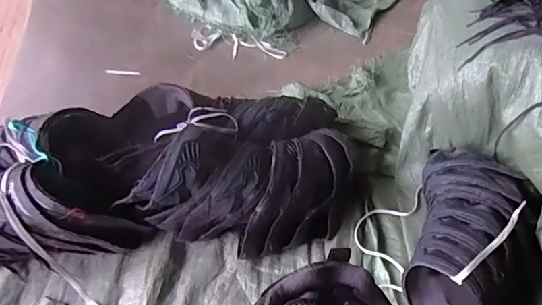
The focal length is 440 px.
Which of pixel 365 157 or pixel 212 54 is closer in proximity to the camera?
pixel 365 157

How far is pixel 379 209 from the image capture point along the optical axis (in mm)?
869

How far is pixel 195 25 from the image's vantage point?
4.968 feet

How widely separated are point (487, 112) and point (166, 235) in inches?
26.09

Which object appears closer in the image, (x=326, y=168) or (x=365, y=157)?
(x=326, y=168)

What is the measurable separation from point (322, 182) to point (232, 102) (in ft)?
0.97

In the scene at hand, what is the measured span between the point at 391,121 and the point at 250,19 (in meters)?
0.60

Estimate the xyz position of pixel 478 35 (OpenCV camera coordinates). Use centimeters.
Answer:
(38.5, -21.8, 78.0)

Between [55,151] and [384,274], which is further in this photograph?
[55,151]

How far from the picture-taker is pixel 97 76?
141.6 cm

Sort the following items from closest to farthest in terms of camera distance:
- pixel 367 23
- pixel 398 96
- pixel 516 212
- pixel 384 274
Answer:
1. pixel 516 212
2. pixel 384 274
3. pixel 398 96
4. pixel 367 23

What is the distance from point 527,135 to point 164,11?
126.9 cm

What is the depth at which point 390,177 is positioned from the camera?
36.97 inches

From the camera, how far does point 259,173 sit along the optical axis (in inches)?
31.29

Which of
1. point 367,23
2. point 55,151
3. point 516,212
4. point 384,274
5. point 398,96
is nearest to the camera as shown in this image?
point 516,212

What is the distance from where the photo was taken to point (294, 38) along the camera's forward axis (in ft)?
4.51

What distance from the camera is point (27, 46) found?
1594 millimetres

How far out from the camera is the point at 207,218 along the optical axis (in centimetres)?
82.4

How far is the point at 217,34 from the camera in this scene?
145.5 centimetres

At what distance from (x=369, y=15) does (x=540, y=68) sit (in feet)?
2.59

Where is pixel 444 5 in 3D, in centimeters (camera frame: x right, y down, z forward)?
(34.9, -29.4, 85.8)

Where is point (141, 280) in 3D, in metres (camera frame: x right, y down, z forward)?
(-0.232, 0.238, 0.859)

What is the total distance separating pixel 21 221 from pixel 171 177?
9.96 inches
